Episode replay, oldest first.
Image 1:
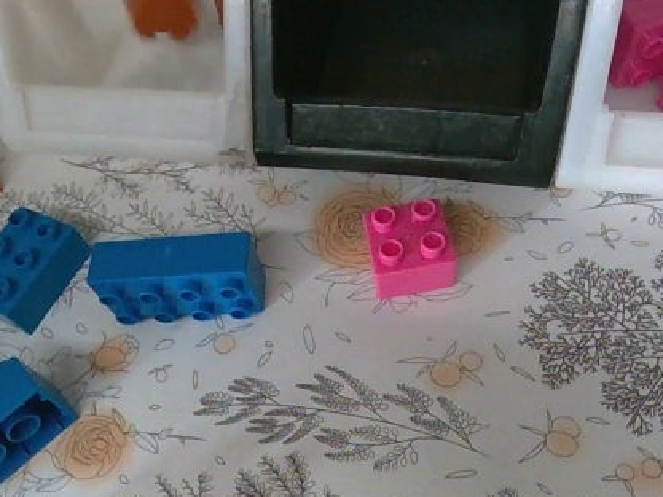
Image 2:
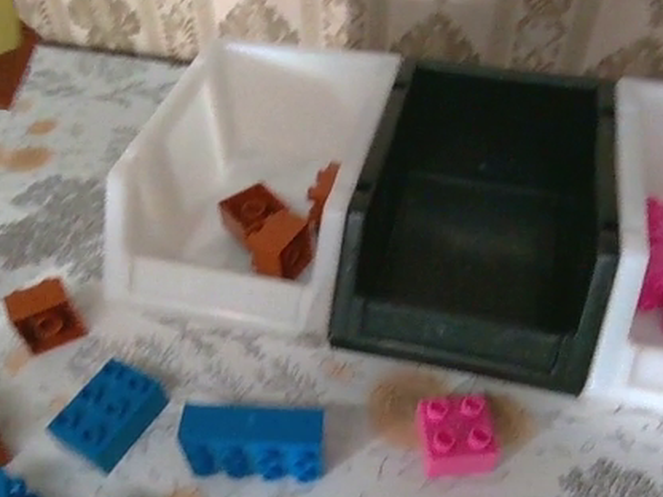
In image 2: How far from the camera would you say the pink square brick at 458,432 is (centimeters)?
It's 28 cm away.
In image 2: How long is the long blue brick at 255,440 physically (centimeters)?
Looks like 6 cm.
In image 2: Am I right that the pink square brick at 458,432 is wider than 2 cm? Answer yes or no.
Yes.
